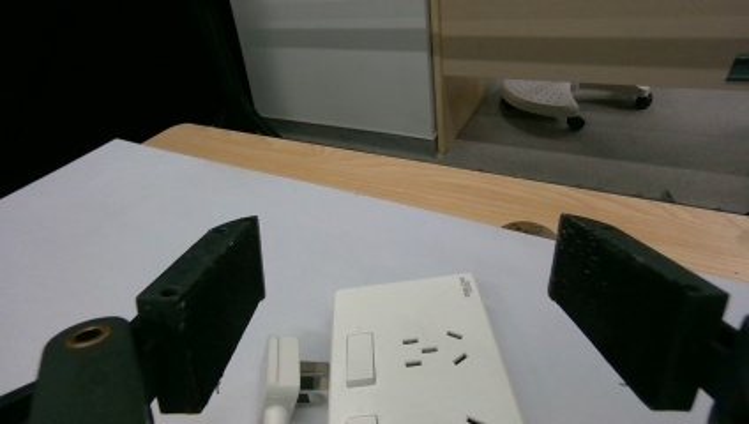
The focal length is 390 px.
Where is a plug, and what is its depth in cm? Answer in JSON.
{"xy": [295, 378], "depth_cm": 18.5}
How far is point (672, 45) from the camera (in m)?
1.058
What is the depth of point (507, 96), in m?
1.742
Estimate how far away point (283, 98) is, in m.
1.733
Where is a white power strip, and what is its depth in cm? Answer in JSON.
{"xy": [417, 366], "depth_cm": 18.9}
